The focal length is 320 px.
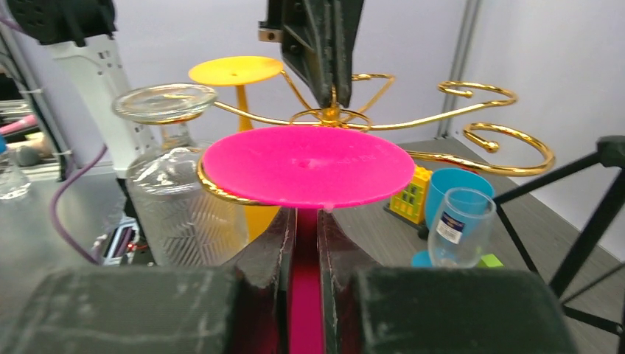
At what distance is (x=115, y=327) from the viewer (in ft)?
0.10

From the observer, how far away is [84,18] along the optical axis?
38.2cm

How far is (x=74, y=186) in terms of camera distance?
71.9 cm

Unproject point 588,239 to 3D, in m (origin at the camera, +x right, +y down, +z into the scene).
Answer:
(0.317, 0.071, 0.364)

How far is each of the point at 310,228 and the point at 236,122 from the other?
0.76 metres

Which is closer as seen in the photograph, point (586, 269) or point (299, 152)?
point (299, 152)

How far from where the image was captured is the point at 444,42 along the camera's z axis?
837 millimetres

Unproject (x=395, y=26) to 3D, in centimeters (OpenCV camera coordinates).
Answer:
(20.2, -37.7, 78.8)

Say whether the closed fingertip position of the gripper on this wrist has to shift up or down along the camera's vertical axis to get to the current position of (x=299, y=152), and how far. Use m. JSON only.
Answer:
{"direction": "up", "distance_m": 0.026}

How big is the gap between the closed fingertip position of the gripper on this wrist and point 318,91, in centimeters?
9.5

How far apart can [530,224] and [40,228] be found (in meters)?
0.94

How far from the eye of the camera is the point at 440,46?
842mm

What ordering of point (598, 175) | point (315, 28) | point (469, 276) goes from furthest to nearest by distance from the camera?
point (598, 175) → point (315, 28) → point (469, 276)

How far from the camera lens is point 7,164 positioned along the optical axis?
0.66 m

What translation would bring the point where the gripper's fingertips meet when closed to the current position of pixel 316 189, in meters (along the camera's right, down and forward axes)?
(0.004, -0.014, -0.056)

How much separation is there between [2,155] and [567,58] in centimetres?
113.3

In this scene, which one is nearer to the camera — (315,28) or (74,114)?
(315,28)

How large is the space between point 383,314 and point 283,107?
0.83 m

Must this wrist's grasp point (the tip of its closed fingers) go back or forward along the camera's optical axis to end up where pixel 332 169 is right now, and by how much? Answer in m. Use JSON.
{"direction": "back", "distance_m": 0.041}

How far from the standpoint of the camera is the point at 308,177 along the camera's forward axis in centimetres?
10.1

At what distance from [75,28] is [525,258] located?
0.65 meters

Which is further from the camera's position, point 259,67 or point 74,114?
point 74,114

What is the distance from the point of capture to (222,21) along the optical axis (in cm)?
69.9

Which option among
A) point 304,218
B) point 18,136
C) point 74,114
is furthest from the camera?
point 18,136

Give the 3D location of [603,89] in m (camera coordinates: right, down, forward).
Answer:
(0.503, -0.153, 0.548)

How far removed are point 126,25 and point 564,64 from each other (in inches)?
34.82

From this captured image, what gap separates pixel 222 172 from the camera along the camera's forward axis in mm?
101
